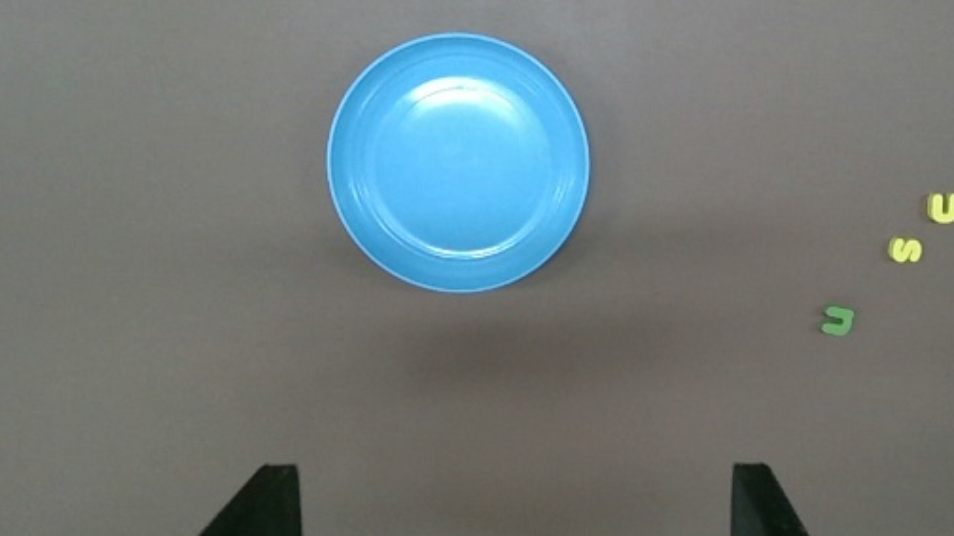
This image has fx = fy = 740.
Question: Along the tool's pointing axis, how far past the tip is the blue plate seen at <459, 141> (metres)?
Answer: 0.416

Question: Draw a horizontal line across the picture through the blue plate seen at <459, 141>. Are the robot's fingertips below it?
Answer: Yes

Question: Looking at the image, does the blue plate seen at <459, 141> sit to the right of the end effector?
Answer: No

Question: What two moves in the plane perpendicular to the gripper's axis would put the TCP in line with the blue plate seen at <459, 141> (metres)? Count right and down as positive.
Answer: (-0.072, -0.073)

